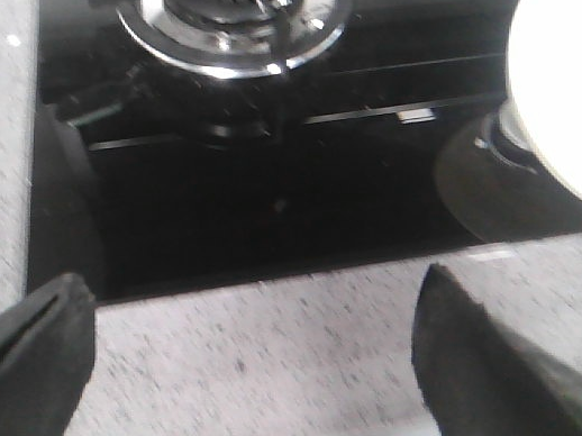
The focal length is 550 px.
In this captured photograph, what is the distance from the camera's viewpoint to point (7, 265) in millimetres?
301

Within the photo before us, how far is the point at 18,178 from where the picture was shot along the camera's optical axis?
329 mm

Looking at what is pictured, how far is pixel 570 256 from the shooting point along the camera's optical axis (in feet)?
1.089

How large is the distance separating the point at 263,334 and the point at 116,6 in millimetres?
257

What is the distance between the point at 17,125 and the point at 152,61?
9.9 centimetres

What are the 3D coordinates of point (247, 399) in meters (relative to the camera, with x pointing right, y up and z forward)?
(-0.022, -0.090, 0.277)

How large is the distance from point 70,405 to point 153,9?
350mm

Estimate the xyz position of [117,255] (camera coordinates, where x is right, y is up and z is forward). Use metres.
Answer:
(-0.097, -0.021, 0.307)

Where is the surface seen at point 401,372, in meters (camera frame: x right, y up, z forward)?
(0.057, -0.079, 0.290)

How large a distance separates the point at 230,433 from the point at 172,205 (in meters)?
0.131

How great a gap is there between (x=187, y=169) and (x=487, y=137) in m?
0.196

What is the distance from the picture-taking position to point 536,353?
8.3 centimetres

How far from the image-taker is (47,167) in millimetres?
332

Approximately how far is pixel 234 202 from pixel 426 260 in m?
0.117

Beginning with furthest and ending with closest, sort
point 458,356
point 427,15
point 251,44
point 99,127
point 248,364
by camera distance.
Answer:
point 427,15, point 251,44, point 99,127, point 248,364, point 458,356

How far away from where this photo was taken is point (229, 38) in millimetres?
380

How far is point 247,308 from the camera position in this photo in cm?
30.0

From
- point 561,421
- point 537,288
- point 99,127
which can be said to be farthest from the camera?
point 99,127

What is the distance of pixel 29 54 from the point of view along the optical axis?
379 mm

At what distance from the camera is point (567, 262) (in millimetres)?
330

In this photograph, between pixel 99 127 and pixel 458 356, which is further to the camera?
pixel 99 127

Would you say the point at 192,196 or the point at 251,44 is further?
the point at 251,44

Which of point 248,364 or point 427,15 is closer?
point 248,364
